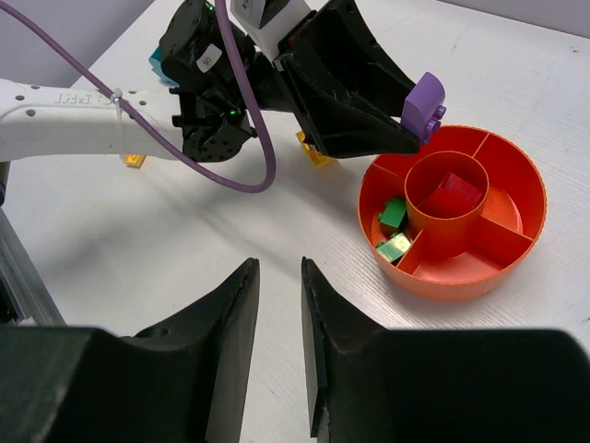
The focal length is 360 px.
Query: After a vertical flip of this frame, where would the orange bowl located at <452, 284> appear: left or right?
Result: right
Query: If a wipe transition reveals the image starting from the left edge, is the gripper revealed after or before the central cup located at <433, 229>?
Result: before
